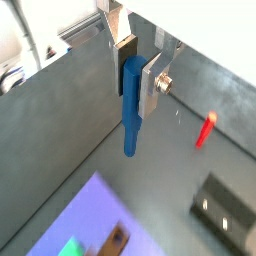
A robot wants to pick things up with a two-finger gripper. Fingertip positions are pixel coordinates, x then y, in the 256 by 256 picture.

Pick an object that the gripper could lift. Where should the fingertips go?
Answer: [[200, 121], [214, 132]]

